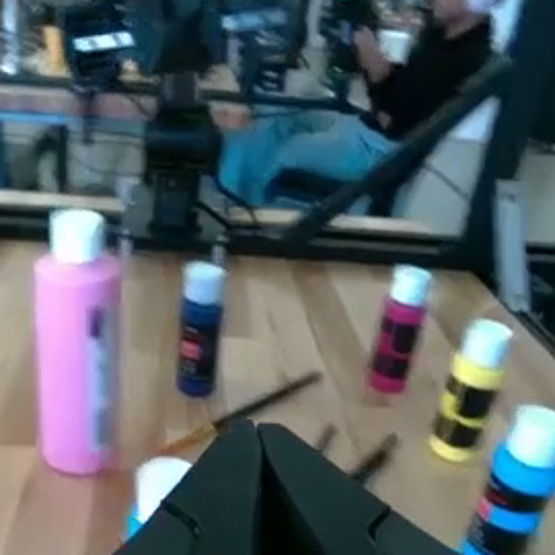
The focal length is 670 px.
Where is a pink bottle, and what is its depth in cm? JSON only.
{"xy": [77, 272], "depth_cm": 36.3}
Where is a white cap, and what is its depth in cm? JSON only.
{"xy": [541, 432], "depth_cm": 33.3}
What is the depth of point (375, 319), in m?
0.657
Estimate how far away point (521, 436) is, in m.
0.339
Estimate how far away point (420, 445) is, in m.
0.479
